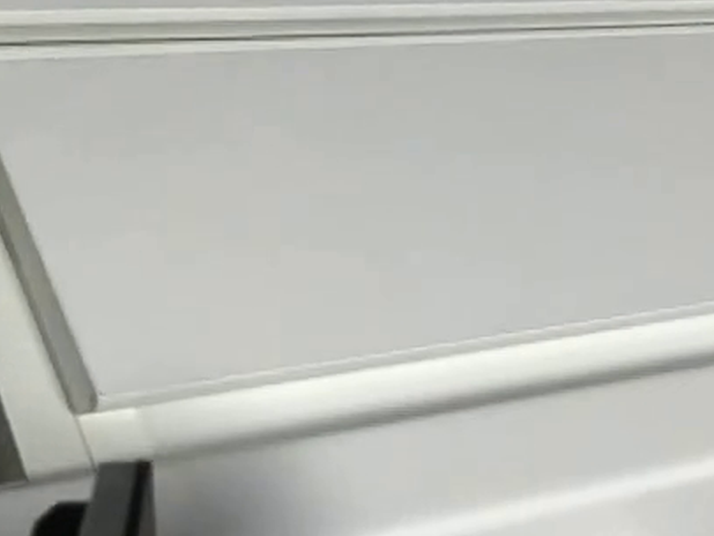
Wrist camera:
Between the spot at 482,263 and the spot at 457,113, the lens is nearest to the spot at 482,263.
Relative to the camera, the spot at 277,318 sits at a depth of 35.8 cm.
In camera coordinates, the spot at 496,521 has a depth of 31.0 cm.
